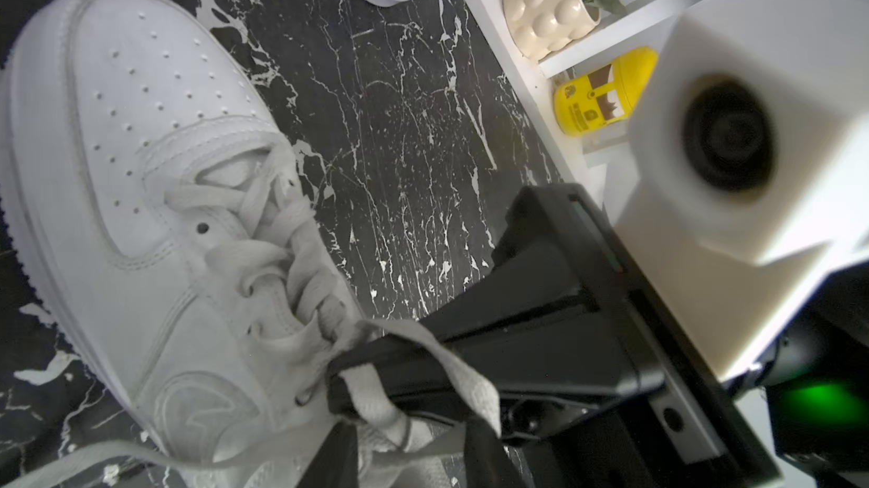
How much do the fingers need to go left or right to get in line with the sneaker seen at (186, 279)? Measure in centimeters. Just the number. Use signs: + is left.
+7.8
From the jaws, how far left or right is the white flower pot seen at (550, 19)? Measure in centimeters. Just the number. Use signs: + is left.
-15.5
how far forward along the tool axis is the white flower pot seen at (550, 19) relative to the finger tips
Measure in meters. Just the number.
0.401
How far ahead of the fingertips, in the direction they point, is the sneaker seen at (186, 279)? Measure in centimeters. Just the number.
3.9
